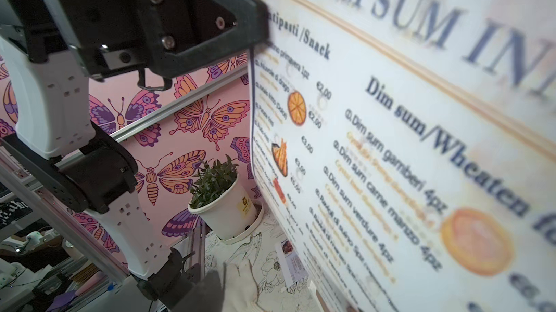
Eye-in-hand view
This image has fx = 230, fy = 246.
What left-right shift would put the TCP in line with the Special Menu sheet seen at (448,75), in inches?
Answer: 1.2 to the right
